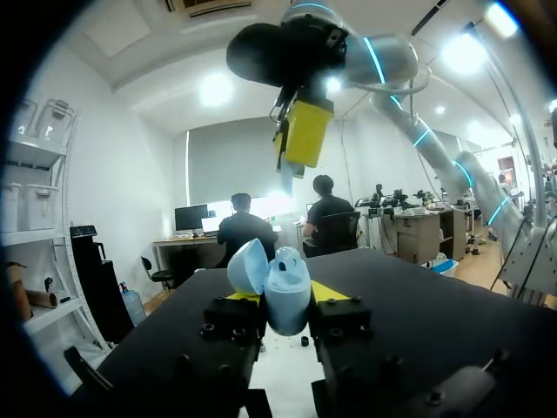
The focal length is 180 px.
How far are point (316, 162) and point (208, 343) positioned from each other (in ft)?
0.370

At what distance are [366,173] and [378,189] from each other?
2.597ft

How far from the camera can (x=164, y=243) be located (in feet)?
6.100

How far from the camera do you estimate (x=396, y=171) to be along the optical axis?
2725 millimetres

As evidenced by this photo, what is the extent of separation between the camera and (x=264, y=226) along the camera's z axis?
5.587 ft

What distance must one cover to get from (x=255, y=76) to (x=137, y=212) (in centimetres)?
231.4

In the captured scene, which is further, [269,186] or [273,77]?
[269,186]

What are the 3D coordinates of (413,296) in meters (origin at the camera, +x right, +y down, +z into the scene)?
(0.243, 0.159, 0.261)

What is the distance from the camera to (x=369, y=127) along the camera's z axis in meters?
2.688

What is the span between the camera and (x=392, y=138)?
8.894 ft

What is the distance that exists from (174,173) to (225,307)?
312.0cm

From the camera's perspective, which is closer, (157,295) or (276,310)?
(276,310)

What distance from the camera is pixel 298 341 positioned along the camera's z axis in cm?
21.1

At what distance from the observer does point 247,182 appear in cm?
262.0

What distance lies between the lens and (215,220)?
7.272ft

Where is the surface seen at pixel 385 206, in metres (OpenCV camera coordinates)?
(1.136, -0.072, 1.904)

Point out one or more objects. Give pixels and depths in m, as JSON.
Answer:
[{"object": "case", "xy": [280, 282], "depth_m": 0.091}]

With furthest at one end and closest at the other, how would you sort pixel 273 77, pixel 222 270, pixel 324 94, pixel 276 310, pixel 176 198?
1. pixel 176 198
2. pixel 222 270
3. pixel 273 77
4. pixel 324 94
5. pixel 276 310
